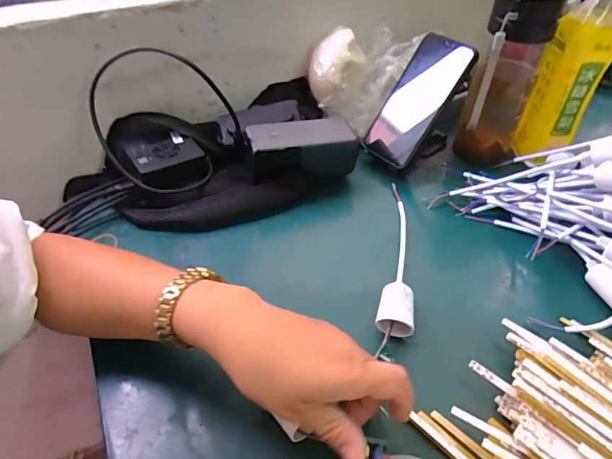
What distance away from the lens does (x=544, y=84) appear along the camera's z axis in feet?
1.67

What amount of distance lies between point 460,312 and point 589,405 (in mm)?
122

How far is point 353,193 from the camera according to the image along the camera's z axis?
1.771 ft

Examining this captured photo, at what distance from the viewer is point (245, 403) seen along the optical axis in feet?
1.11

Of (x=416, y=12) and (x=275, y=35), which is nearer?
(x=275, y=35)

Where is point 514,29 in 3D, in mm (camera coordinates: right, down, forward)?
(220, -211, 452)

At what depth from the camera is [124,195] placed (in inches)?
19.12

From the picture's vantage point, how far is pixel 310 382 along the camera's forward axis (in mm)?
265

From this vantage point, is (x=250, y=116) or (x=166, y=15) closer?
(x=166, y=15)

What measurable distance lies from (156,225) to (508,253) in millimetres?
381

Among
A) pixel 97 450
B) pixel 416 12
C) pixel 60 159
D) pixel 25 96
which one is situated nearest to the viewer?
pixel 25 96

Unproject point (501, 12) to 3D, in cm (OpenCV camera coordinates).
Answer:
(20.3, -22.5, 44.7)

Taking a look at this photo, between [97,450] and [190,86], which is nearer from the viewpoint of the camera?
[190,86]

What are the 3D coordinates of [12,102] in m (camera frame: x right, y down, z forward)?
(-0.317, -0.138, 0.464)

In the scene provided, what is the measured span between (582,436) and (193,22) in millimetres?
524

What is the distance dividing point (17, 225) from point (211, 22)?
12.27 inches

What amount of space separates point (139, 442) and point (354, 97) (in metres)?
0.45

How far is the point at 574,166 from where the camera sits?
1.509ft

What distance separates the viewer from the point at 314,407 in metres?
0.27

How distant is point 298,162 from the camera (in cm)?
50.2

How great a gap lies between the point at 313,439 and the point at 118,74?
16.79 inches

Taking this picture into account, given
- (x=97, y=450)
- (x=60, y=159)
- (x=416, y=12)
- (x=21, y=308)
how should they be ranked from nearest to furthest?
(x=21, y=308) → (x=60, y=159) → (x=416, y=12) → (x=97, y=450)

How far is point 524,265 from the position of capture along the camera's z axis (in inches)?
17.42
